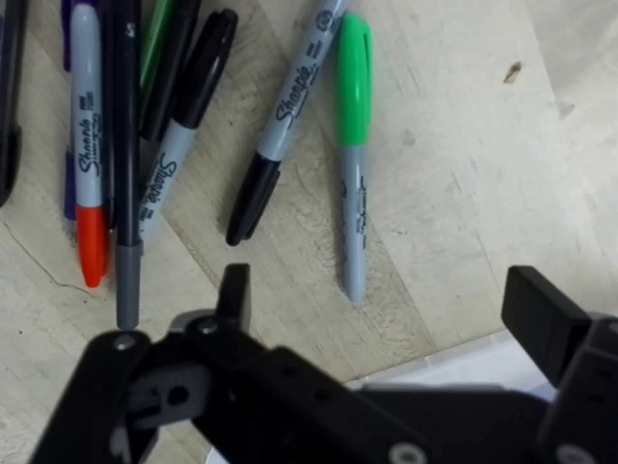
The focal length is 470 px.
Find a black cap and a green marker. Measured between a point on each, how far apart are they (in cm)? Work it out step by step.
Black cap: at (197, 82), depth ≈ 19.6 cm
Green marker: at (355, 31), depth ≈ 18.4 cm
Gap across the image ≈ 6.6 cm
Depth gap = 19.6 − 18.4 = 1.2 cm
Distance = √(gap across the image² + depth gap²) = √(6.6² + 1.2²) = 6.7 cm
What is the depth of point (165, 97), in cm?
20.1
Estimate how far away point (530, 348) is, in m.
0.144
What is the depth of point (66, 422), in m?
0.083
